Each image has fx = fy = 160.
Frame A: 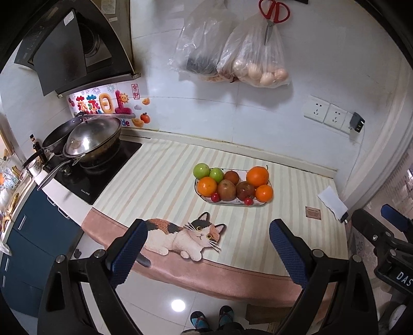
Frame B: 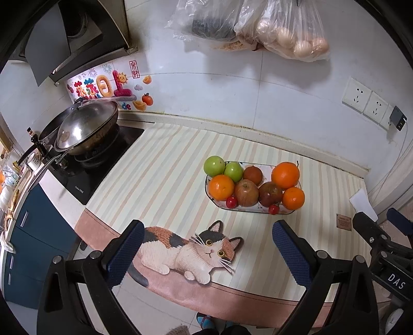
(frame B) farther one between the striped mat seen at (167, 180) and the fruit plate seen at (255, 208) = The striped mat.
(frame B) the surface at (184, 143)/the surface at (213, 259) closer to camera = The surface at (213, 259).
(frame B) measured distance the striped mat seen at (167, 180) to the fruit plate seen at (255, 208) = 10.5 in.
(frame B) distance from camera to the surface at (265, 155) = 20.2 in.
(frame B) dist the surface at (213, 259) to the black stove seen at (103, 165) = 20.3 in.
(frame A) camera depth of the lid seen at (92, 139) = 19.6 in.
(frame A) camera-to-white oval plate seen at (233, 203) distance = 20.2 in.
